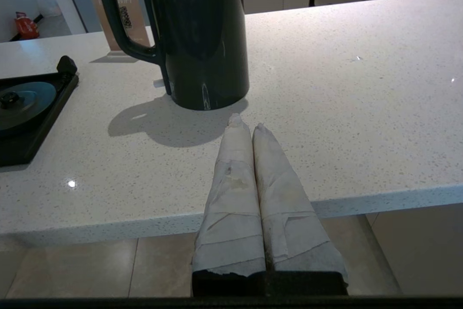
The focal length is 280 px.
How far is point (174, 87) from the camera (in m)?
0.437
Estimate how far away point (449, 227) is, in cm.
71.7
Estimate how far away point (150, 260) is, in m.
1.141
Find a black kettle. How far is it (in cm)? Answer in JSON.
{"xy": [197, 48], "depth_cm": 38.1}
